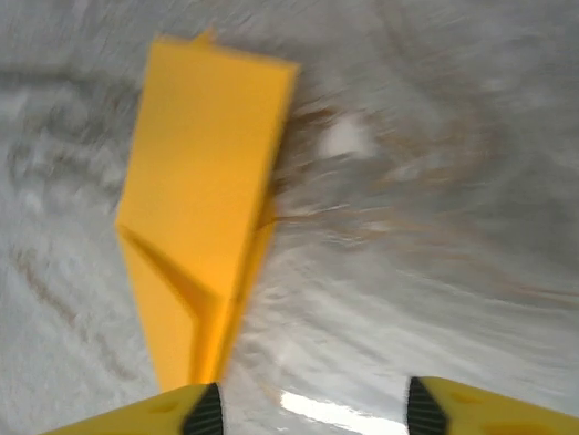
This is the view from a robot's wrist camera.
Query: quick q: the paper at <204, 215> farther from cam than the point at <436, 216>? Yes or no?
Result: yes
